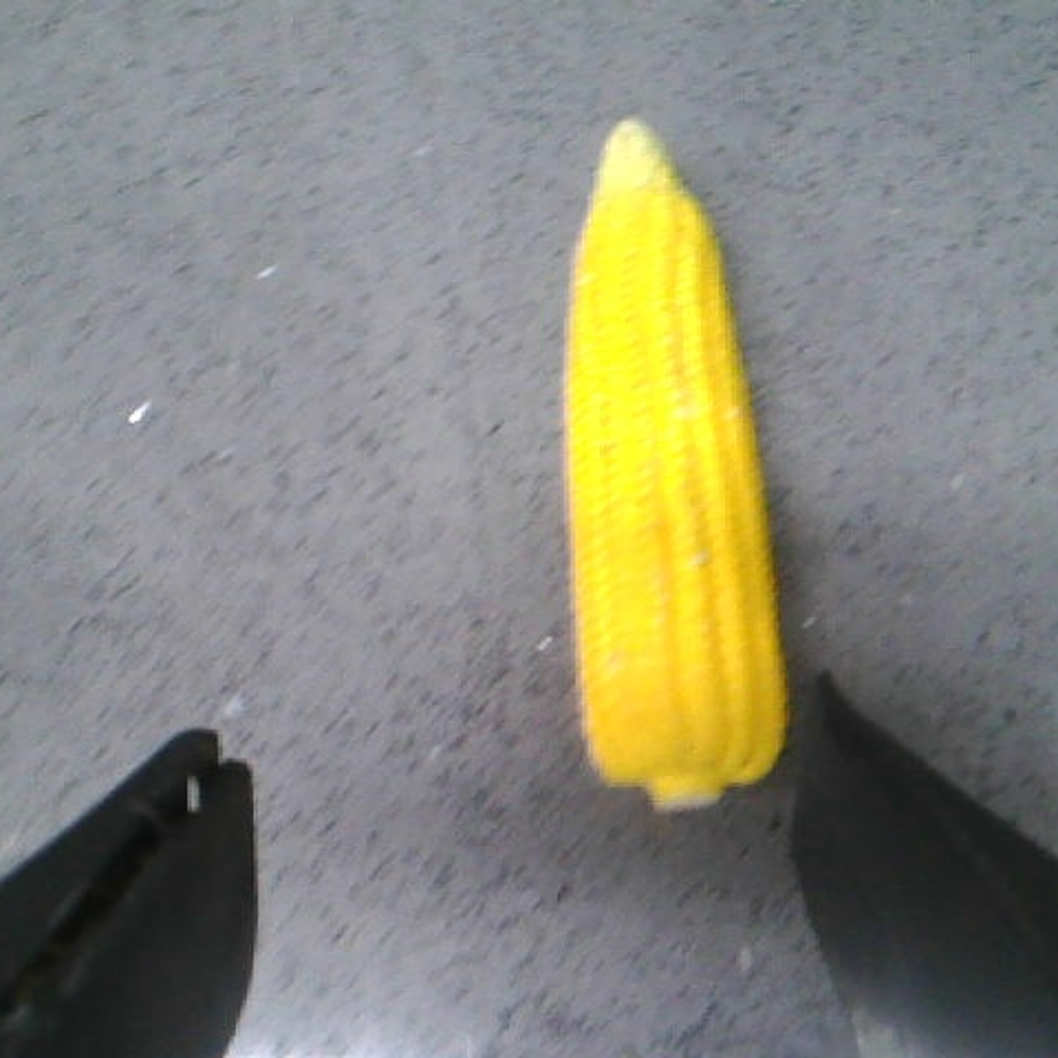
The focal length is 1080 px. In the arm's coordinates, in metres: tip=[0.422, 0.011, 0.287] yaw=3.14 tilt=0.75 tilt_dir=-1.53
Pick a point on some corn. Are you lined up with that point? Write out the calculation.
Corn: pixel (673, 567)
Where the gripper would land, going straight down: (553, 887)
Offset right in the picture: about 0.031 m
Offset up in the picture: about 0.066 m
Picture right, in the arm's axes = (cos(yaw), sin(yaw)) = (cos(3.14), sin(3.14)) = (-1.000, 0.002)
Picture up, in the arm's axes = (-sin(yaw), cos(yaw)) = (-0.002, -1.000)
Move = offset right * picture right + offset up * picture up = 0.031 * (-1.000, 0.002) + 0.066 * (-0.002, -1.000) = (-0.031, -0.066) m
Goal = tip + move = (0.422, 0.011) + (-0.031, -0.066) = (0.391, -0.055) m
Distance to move = sqrt((-0.031)^2 + (-0.066)^2) = 0.073 m
Lined up (within 0.02 m)? 0.073 >= 0.02, so no
